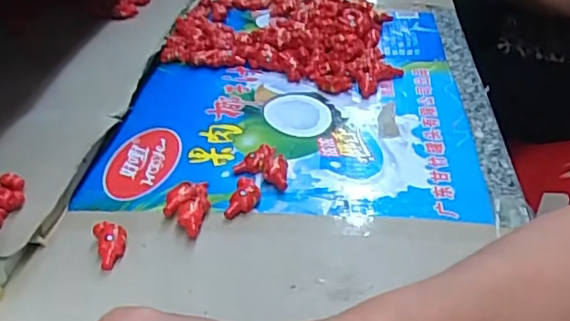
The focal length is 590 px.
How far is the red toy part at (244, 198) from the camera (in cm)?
39.8
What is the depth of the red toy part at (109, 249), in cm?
36.9
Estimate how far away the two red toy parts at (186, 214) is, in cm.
39.2
